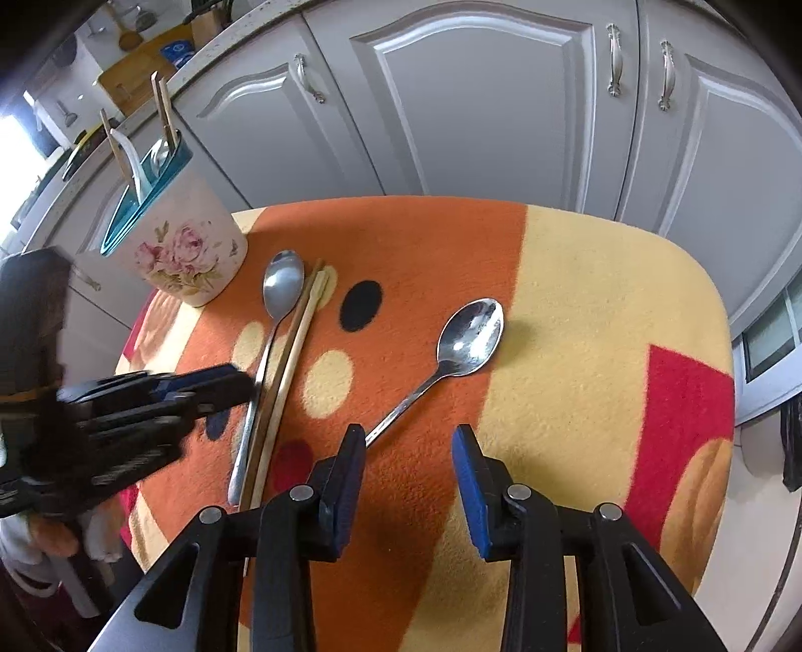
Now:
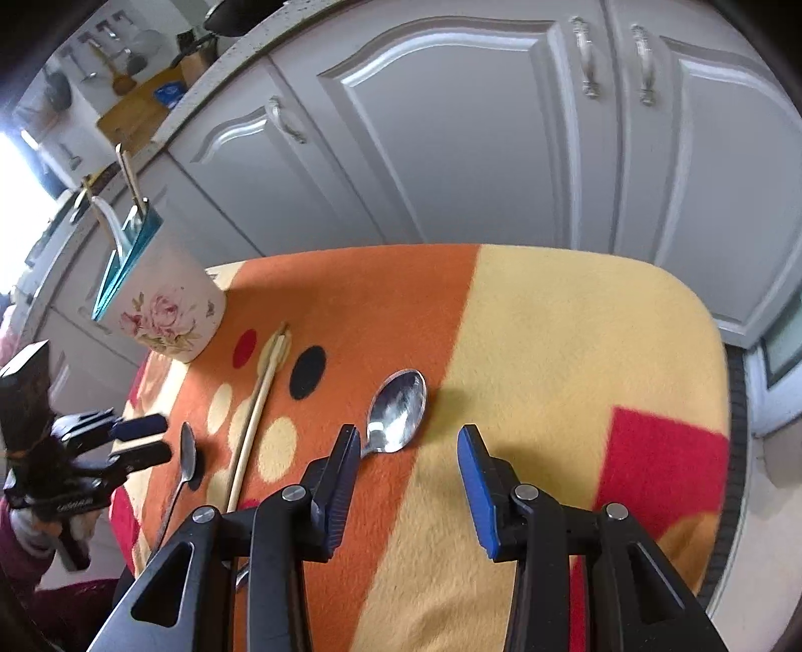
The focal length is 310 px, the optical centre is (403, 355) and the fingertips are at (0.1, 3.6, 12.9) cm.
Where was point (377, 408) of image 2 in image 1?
[449, 335]
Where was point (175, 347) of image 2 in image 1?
[192, 287]
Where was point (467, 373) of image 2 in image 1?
[529, 309]
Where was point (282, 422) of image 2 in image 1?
[333, 354]
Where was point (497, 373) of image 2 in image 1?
[555, 311]
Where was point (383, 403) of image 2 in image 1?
[455, 330]
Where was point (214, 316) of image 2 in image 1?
[237, 256]
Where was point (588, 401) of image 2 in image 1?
[630, 340]
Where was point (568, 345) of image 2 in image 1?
[611, 295]
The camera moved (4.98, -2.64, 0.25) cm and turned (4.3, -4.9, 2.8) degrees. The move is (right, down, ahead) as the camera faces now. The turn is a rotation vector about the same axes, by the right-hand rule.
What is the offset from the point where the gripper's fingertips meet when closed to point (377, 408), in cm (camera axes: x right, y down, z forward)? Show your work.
Same point in image 1: (449, 335)
Lens distortion: small
Without the rotation = (449, 335) rotated by (-4.3, 4.9, -2.8) degrees = (476, 355)
Parallax in x = 476 - 377 = 99 px
Pixels from centre = 476 - 403 = 73 px
Depth = (focal length * move right - pixels from centre * move ahead) / parallax = (310 * 4.98 - 73 * 0.25) / 99 = (1543.8 - 18.25) / 99 = 1525.55 / 99 = 15.4 cm
Right of the camera = (x - centre x) * depth / focal length = (377 - 403) * 15.4 / 310 = -1.3 cm
Down from the camera = (y - centre y) * depth / focal length = (408 - 355) * 15.4 / 310 = 2.6 cm
From the fingertips = (right, down, depth) - fingertips = (-1.3, 2.6, 15.4) - (0.1, 3.6, 12.9) = (-1.4, -1.0, 2.5) cm
Between the fingers? no
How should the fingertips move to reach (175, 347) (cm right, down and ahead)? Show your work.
Same point in image 1: (192, 287)
Lens distortion: too large to triangulate
Estimated depth: about 23.9 cm
Right of the camera: about -22.0 cm
Down from the camera: about -0.8 cm
From the fingertips = (right, down, depth) - fingertips = (-22.0, -0.8, 23.9) - (0.1, 3.6, 12.9) = (-22.1, -4.4, 11.0) cm
Between the fingers? no
